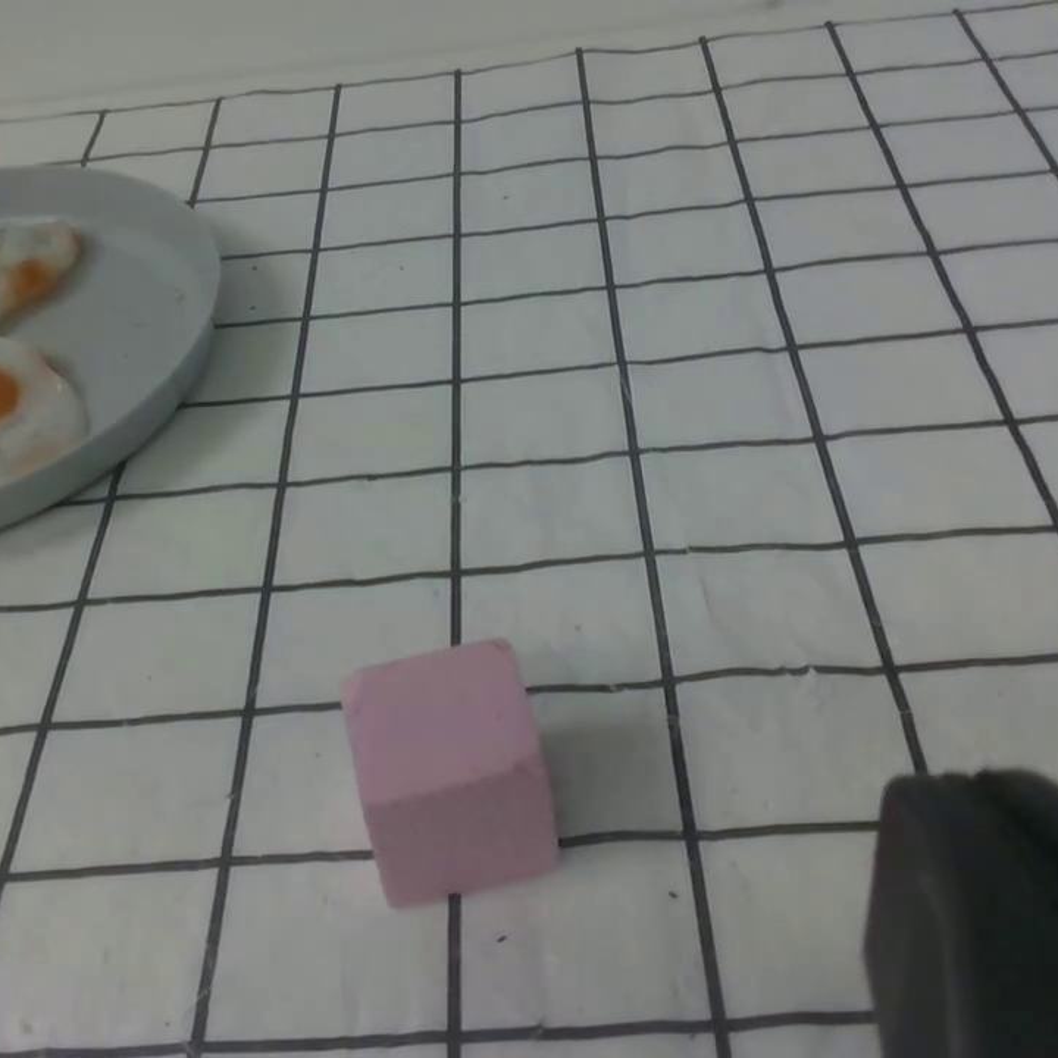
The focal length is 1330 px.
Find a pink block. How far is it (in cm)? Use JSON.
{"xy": [448, 764], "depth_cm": 24.3}
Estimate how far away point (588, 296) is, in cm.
40.7
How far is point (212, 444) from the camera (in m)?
0.378
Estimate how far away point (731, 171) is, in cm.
44.8
